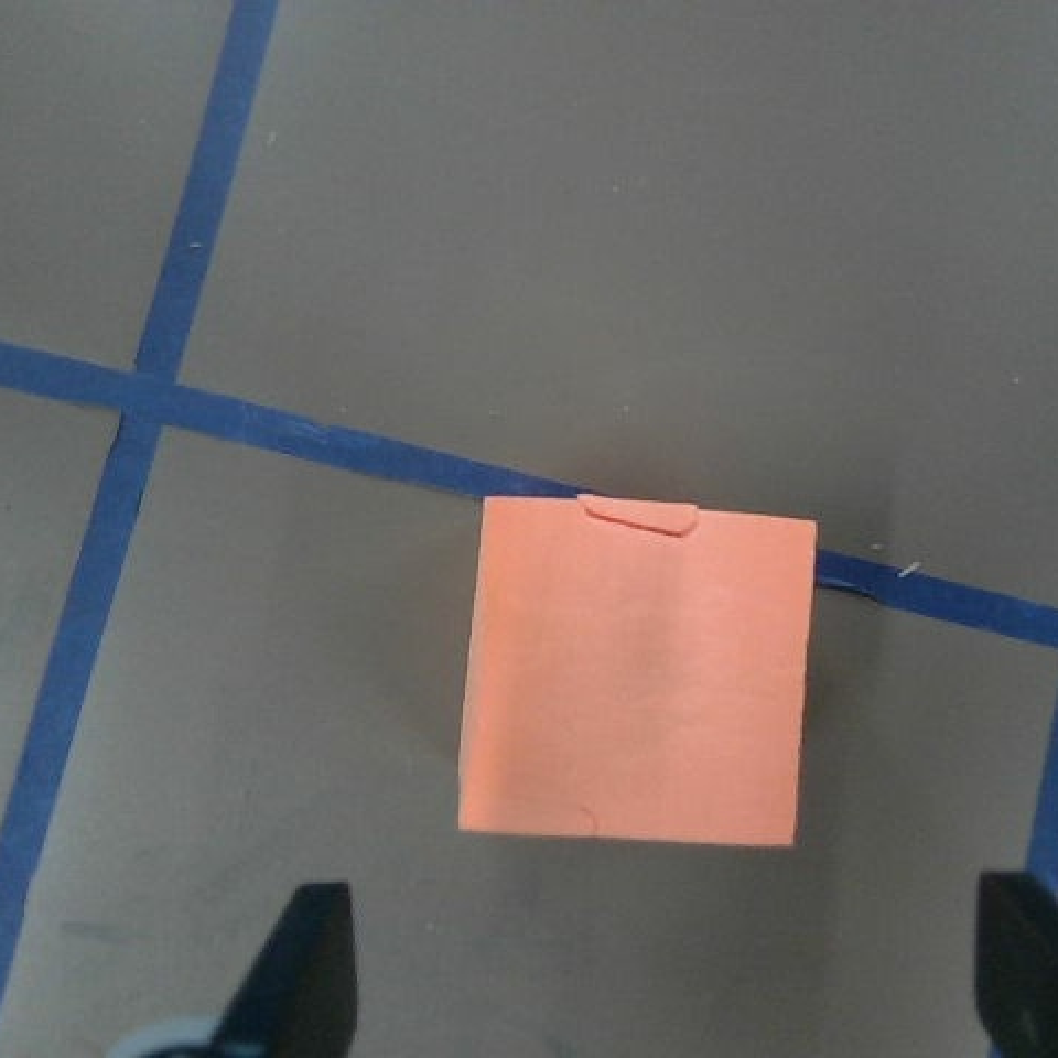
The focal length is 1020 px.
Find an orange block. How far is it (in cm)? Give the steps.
Position in the image: (633, 688)
Opposite edges: (624, 837), (649, 502)
Apparent size = √((649 - 624)² + (837 - 502)²) = 336 px
Physical size ≈ 6.0 cm
Distance from the camera = focal length × physical size / apparent size = 1020 × 6.0 / 336 = 18.2 cm
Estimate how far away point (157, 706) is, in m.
0.230
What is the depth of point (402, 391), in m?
0.238
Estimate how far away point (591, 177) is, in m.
0.245
